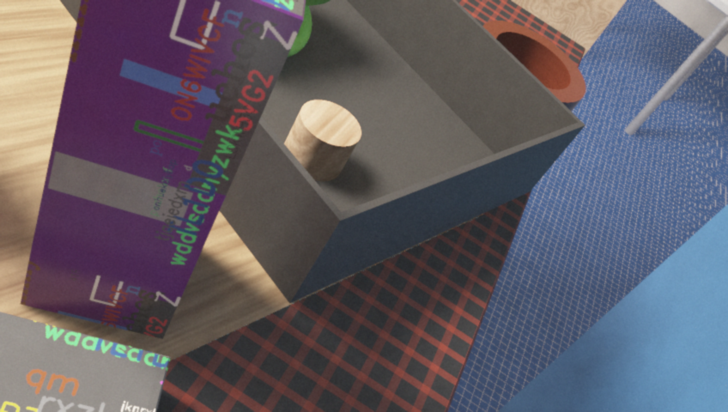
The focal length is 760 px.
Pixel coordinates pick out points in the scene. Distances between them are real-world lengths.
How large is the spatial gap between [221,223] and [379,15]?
29.5cm

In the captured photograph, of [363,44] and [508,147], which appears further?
[363,44]

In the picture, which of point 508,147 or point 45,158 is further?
point 508,147

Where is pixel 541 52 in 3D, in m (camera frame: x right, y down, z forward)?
(0.163, -0.141, 0.696)

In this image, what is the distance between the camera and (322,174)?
50.4 centimetres

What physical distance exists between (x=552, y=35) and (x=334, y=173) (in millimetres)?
430

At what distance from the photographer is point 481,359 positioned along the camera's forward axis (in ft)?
4.651

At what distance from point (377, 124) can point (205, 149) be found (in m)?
0.297

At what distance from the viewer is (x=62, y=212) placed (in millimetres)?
318

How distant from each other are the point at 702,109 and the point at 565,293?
135.2 cm

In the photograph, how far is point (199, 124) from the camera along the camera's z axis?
0.285 metres

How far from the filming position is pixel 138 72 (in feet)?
0.879

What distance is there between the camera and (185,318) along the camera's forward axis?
397 mm

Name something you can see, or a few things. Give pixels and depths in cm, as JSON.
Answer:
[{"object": "cylinder", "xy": [323, 138], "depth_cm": 48.4}]

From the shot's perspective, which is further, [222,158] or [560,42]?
[560,42]

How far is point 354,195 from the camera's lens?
0.513 metres

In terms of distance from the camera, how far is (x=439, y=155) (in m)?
0.586

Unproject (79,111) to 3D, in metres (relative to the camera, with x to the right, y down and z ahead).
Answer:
(-0.105, -0.035, 0.280)
